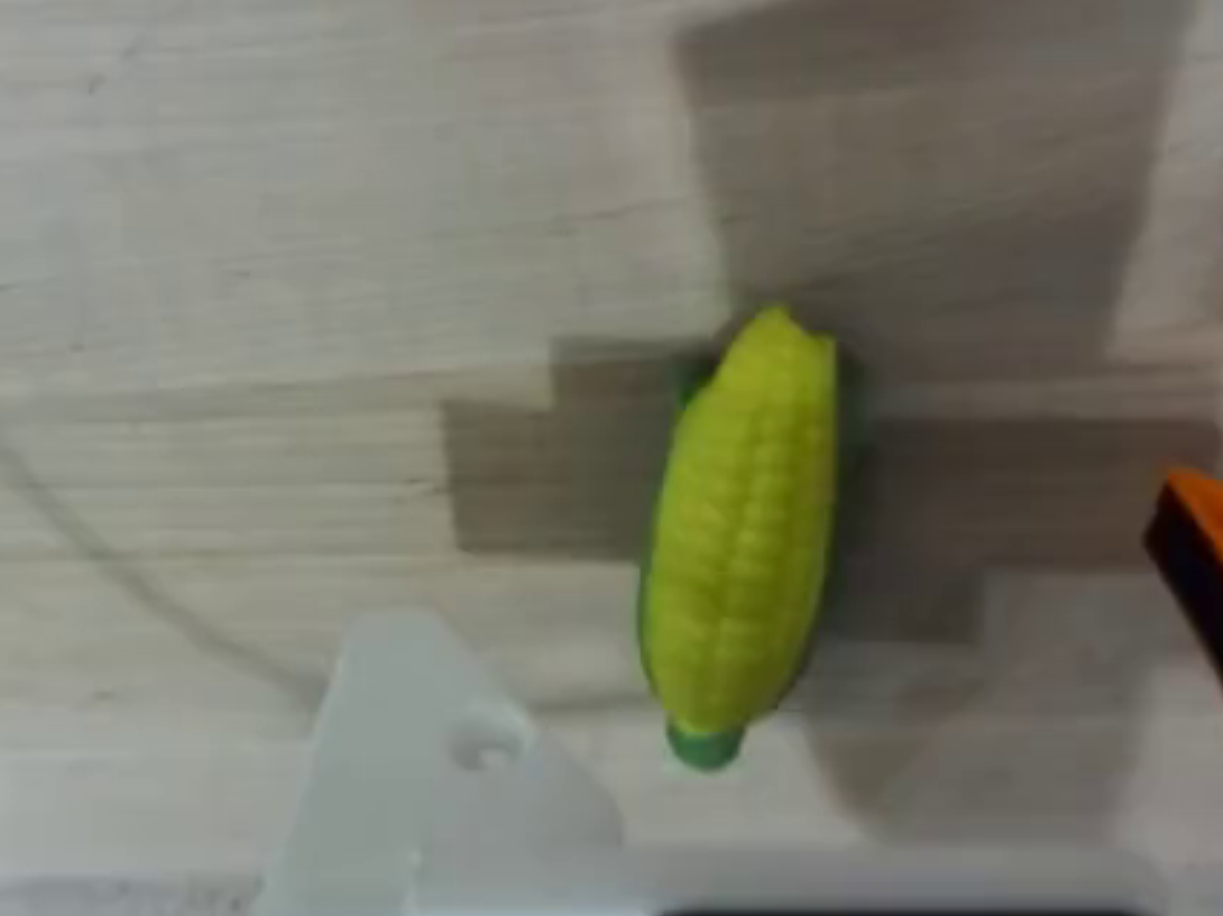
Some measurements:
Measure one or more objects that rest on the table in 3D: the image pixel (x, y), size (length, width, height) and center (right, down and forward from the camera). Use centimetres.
yellow toy corn: [736, 569], [8.4, 3.1, 3.6], [2.3, 1.5, 19.5] cm

